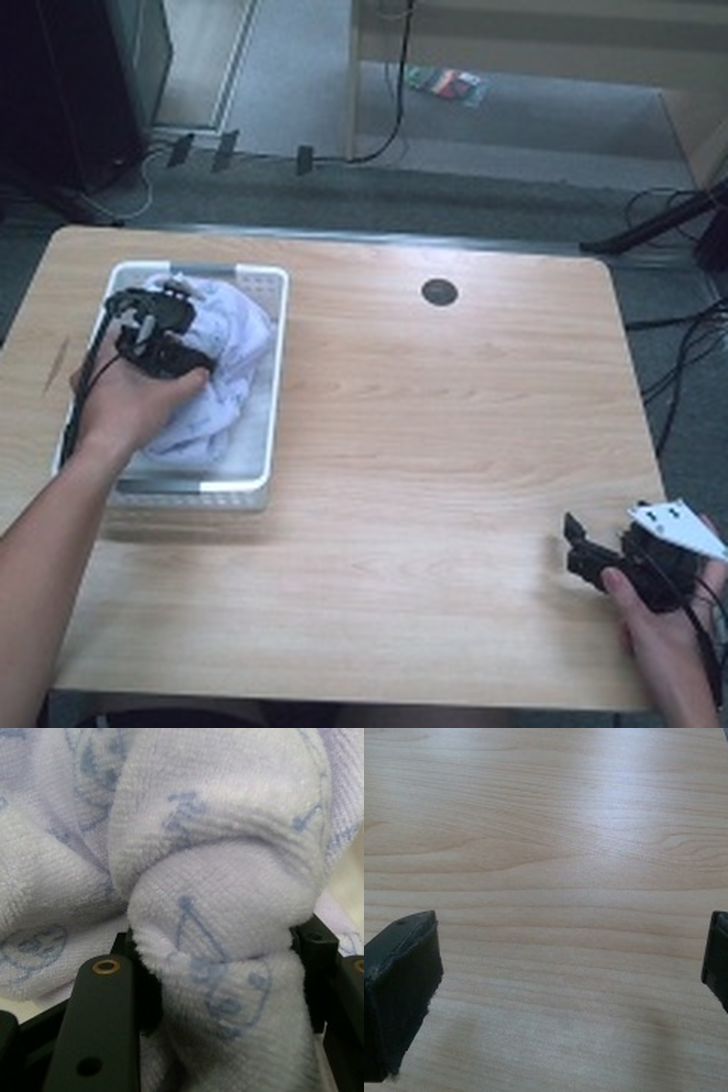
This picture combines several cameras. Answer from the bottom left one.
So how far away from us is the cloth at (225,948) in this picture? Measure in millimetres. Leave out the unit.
66
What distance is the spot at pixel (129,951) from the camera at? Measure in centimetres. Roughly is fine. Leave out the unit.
8
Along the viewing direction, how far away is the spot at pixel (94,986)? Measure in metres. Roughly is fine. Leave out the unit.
0.07
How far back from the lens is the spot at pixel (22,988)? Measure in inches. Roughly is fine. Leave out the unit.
4
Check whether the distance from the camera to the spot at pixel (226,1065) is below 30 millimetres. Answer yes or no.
no
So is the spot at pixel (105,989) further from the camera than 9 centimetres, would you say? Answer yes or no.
no
